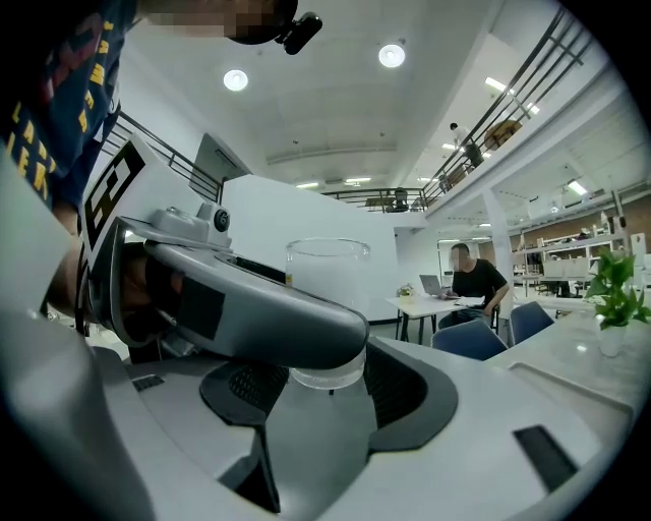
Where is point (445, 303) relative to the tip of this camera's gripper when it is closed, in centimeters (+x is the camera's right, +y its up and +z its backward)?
(102.2, -29.9, -99.0)

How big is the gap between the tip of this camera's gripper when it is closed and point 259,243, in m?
3.281

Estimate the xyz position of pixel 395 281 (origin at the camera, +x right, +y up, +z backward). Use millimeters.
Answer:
(1394, -380, -2932)

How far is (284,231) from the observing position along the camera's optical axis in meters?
3.031

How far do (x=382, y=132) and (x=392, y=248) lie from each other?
15.238ft

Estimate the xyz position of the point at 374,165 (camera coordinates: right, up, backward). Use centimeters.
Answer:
(220.5, 439.7, -609.6)

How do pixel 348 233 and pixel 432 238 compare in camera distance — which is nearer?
pixel 348 233

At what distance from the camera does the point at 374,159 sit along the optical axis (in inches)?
224.98

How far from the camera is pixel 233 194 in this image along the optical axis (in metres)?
3.214

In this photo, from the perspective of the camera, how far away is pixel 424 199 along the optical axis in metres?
4.446

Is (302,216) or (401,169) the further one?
(401,169)

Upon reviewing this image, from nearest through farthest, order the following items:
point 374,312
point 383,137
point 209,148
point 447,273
point 374,312 < point 209,148 < point 383,137 < point 447,273

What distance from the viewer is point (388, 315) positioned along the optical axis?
2910mm

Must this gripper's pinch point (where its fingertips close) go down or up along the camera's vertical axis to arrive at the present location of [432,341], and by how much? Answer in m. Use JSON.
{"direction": "down", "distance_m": 0.236}

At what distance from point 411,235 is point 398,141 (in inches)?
147.04

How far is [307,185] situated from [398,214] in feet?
15.255

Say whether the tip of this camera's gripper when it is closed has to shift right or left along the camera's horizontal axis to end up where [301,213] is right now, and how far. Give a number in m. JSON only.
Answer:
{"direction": "left", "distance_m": 0.492}

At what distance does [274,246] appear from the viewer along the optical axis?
302.9 cm

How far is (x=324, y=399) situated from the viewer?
3.937 ft

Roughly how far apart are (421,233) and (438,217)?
173.9 centimetres

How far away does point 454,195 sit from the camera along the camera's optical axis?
277.4 centimetres

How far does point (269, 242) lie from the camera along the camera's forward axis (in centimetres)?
303.9

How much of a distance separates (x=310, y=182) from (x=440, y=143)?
5.898 meters

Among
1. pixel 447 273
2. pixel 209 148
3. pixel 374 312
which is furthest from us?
pixel 447 273

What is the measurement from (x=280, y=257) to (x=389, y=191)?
423.1 cm

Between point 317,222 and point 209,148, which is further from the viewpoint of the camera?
point 209,148

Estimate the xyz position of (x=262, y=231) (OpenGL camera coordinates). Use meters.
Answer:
(-1.325, 0.653, -3.061)
